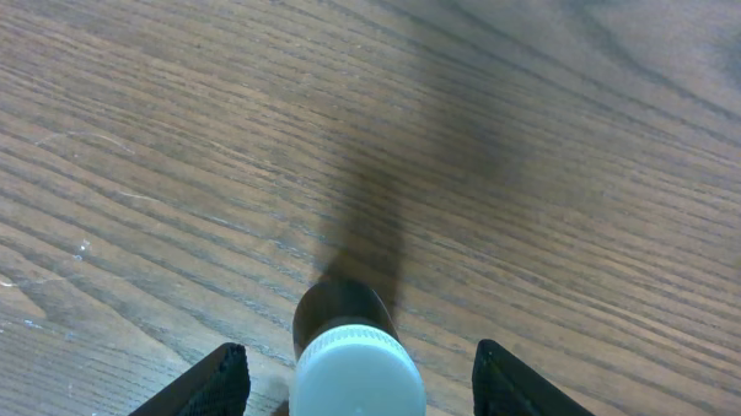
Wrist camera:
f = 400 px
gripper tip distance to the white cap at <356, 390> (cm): 1.2
